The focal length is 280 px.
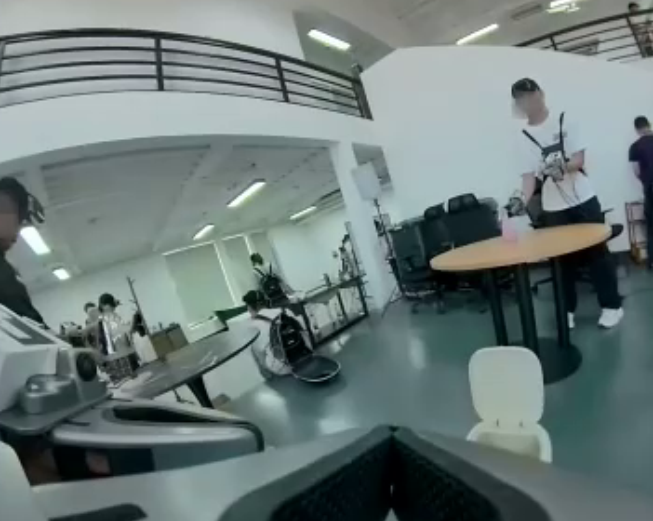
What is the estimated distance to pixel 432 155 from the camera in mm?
3614

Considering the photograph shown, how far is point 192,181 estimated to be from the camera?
13.098 ft

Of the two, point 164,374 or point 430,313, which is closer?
point 164,374

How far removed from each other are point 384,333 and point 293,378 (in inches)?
38.67

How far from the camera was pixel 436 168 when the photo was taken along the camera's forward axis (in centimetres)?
360.3

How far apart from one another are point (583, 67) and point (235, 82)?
12.691 ft

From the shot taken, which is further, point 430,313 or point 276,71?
point 276,71

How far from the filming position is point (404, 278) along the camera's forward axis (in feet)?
10.448

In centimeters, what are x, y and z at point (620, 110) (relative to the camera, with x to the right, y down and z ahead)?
(298.3, -179.0, 186.7)

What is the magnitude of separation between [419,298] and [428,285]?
385 mm

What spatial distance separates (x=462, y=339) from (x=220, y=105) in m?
3.091

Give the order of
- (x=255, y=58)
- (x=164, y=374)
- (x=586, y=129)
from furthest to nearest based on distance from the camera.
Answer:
1. (x=255, y=58)
2. (x=586, y=129)
3. (x=164, y=374)

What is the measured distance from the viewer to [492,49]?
273.8 centimetres

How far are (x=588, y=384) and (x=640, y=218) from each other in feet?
8.140

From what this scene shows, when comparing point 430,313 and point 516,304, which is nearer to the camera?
point 516,304

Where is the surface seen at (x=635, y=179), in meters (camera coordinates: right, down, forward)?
(3.180, -1.029, 1.880)

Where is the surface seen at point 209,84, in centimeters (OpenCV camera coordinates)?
(-131.5, -189.6, 286.1)

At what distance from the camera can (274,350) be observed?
2.273 metres

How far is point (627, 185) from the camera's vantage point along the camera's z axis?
1.949 meters

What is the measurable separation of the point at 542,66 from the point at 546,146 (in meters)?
2.124

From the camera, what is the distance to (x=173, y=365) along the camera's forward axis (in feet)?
3.900

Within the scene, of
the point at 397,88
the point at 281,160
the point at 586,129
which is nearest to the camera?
the point at 586,129

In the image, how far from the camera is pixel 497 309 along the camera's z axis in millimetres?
1487
